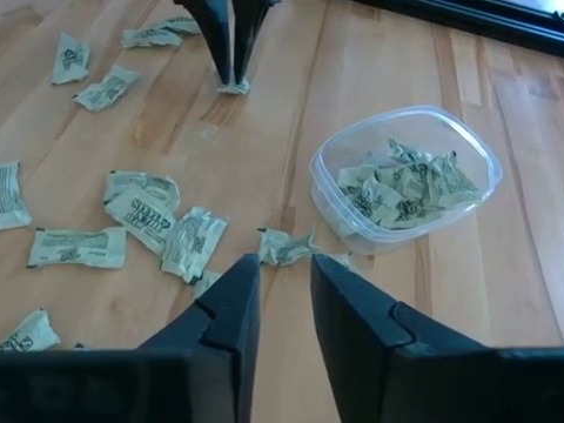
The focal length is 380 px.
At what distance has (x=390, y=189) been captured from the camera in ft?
0.955

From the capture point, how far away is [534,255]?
32.3cm

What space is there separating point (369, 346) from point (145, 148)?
0.276m

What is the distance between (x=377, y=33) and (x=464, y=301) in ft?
1.105

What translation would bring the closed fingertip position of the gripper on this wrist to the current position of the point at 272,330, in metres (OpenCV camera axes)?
(-0.010, 0.058, 0.135)

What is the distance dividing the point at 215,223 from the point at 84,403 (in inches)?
9.35

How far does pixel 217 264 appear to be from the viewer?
0.261 meters

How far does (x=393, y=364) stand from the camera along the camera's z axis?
0.062 m

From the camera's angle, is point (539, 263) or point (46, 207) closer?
point (46, 207)

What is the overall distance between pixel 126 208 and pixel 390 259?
0.644 feet

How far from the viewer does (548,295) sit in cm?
30.4

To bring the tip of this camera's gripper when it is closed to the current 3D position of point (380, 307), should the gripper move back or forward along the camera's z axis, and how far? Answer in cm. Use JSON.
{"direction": "back", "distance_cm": 3.5}

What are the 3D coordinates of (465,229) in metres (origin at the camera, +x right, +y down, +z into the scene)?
(0.150, 0.015, 0.324)

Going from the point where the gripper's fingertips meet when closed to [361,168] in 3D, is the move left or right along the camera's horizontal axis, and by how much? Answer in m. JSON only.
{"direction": "right", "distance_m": 0.058}

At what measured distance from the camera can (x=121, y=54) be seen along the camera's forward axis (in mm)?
359

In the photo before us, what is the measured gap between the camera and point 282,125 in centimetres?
34.9

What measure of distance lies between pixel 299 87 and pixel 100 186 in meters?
0.214

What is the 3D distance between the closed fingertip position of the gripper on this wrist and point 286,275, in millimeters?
160

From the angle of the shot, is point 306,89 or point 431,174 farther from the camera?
point 306,89

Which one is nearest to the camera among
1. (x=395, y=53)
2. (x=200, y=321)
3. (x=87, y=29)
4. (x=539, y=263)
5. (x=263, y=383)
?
(x=200, y=321)

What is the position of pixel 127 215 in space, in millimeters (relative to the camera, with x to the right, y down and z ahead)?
(-107, 3, 257)

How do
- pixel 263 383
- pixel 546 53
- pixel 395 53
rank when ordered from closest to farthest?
pixel 263 383 → pixel 395 53 → pixel 546 53

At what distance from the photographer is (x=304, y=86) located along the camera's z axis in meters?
0.387

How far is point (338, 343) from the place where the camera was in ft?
0.279

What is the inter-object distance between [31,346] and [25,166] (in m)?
0.139

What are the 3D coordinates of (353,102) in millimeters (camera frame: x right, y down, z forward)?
(70, -108, 387)

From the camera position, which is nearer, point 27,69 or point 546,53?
point 27,69
